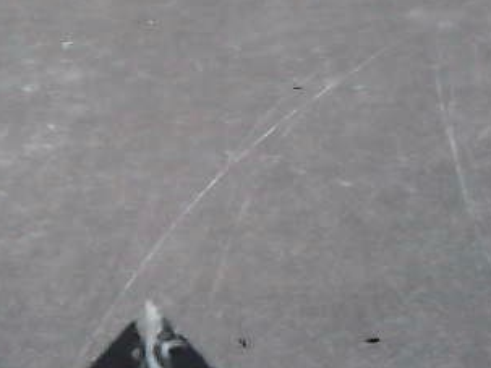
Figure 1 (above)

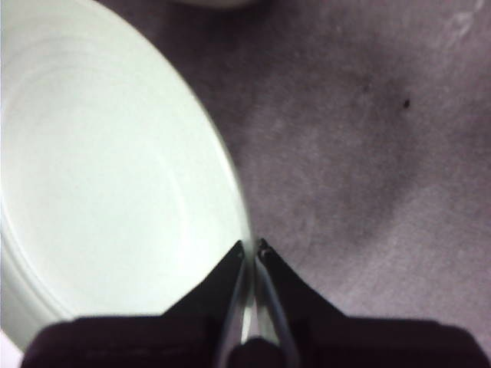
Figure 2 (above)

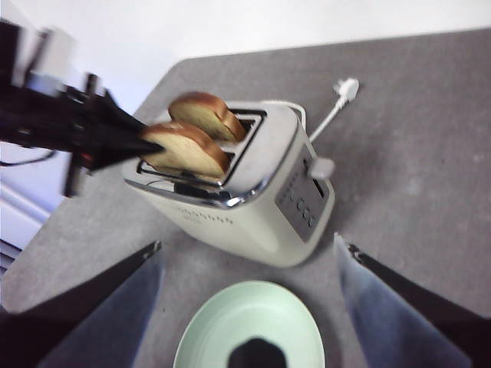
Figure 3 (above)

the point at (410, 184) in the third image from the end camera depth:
415 millimetres
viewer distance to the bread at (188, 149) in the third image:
382 millimetres
